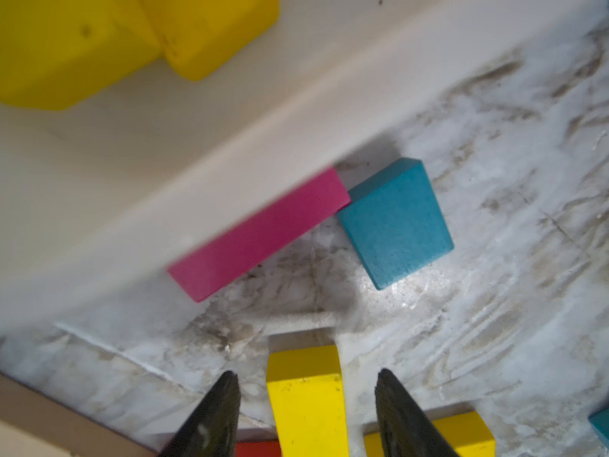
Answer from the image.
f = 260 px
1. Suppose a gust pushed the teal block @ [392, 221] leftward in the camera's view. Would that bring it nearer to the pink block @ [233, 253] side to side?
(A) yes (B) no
(A)
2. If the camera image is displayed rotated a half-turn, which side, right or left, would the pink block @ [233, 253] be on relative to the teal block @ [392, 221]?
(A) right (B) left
(A)
